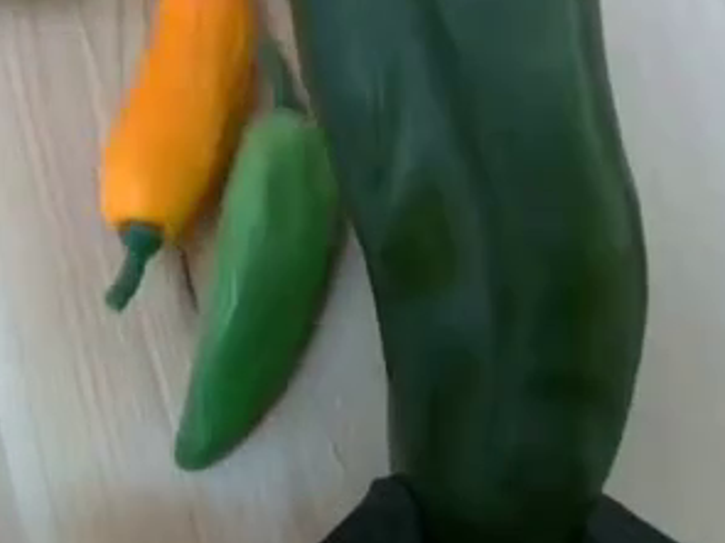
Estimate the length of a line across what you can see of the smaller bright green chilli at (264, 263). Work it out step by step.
Actual span ≈ 1.8 cm
Endpoints: (215, 253), (333, 278)
Span in the image = √((333 - 215)² + (278 - 253)²) = 121 px
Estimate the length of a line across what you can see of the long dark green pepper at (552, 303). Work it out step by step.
Actual span ≈ 2.9 cm
Endpoints: (382, 334), (646, 287)
Span in the image = √((646 - 382)² + (334 - 287)²) = 268 px
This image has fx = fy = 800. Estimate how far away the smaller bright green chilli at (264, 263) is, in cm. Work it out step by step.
Depth = focal length × actual span / span in the image = 800 × 1.8 / 121 = 11.9 cm
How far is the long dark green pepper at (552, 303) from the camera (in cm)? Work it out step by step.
Depth = focal length × actual span / span in the image = 800 × 2.9 / 268 = 8.7 cm
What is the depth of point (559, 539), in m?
0.092
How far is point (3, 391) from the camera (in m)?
0.122
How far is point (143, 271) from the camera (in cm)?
12.2
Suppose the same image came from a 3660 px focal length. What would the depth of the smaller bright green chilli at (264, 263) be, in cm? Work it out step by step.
Depth = focal length × actual span / span in the image = 3660 × 1.8 / 121 = 54.4 cm
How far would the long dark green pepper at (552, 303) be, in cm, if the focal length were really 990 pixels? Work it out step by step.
Depth = focal length × actual span / span in the image = 990 × 2.9 / 268 = 10.7 cm
